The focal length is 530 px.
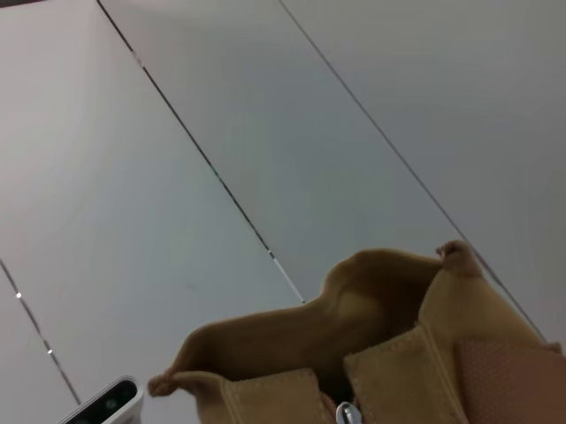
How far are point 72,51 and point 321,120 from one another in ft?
1.79

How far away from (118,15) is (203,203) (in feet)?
1.50

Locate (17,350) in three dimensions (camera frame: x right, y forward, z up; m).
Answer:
(-0.398, 0.791, -0.201)

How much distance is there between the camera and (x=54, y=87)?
1030 mm

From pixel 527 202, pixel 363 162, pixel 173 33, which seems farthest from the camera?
pixel 173 33

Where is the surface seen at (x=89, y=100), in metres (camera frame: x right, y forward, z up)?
(-0.386, 1.044, 0.219)

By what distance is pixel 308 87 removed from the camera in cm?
90.4

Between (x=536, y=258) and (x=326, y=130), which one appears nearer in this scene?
(x=536, y=258)

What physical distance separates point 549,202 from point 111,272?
0.68 meters

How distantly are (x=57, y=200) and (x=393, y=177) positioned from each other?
1.865ft

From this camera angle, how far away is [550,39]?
65.3cm

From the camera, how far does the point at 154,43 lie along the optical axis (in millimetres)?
1101

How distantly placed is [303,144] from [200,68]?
28.1 centimetres

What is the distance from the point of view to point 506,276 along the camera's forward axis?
735mm

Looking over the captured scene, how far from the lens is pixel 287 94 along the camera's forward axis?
93.3 centimetres

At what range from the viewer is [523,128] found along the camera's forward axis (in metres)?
0.69

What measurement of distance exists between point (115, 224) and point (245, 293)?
262mm

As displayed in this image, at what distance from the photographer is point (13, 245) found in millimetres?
861

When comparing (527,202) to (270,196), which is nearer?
(527,202)

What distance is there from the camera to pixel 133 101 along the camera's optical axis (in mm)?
1080

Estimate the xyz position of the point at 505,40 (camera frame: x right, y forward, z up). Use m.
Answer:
(0.274, 0.686, 0.220)

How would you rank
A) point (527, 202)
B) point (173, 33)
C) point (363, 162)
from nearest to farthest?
point (527, 202)
point (363, 162)
point (173, 33)
